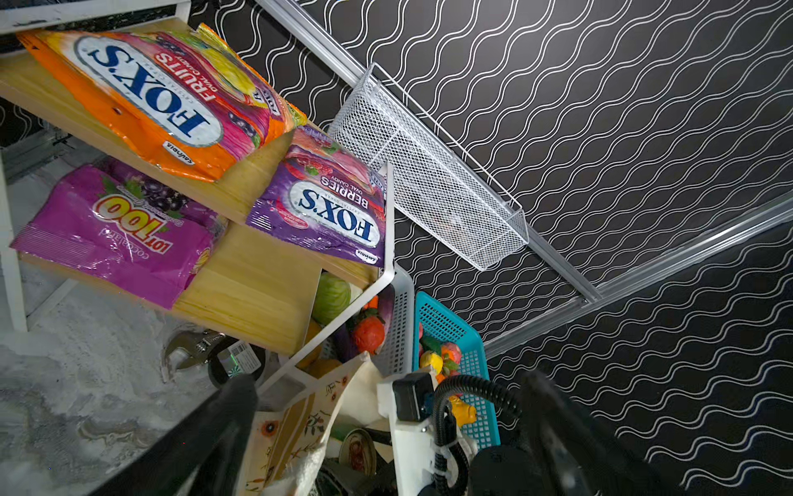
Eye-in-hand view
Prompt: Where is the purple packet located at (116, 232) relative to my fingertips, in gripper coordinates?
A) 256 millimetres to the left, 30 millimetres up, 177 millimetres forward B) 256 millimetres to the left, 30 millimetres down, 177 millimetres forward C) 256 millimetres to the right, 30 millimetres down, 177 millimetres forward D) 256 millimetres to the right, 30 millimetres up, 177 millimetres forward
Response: B

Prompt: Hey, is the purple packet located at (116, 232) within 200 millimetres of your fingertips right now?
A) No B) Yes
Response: A

